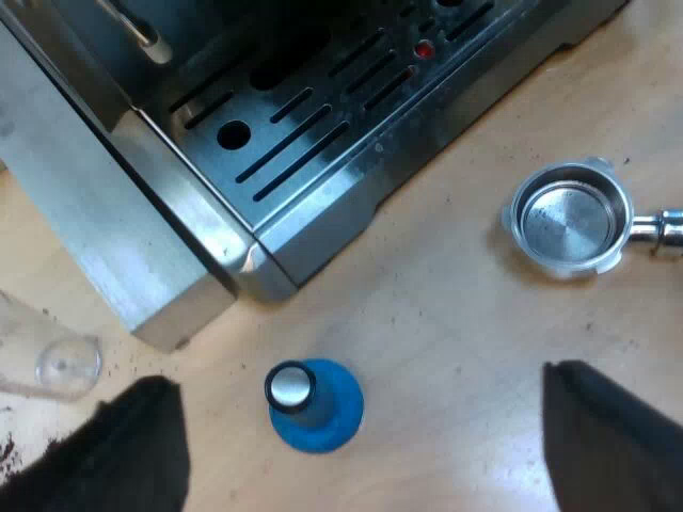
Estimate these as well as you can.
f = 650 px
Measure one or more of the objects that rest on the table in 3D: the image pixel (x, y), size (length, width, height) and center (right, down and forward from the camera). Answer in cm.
- blue coffee tamper: [317, 405], [4.8, 4.1, 7.2], [-1.3, 7.4, 32.3] cm

